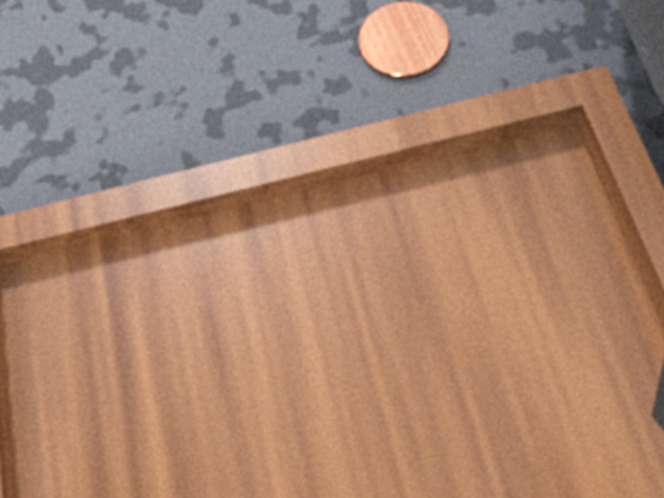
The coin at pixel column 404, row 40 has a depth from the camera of 20 cm.
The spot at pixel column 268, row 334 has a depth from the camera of 17 cm.
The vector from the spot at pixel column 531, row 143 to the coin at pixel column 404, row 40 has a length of 4 cm.
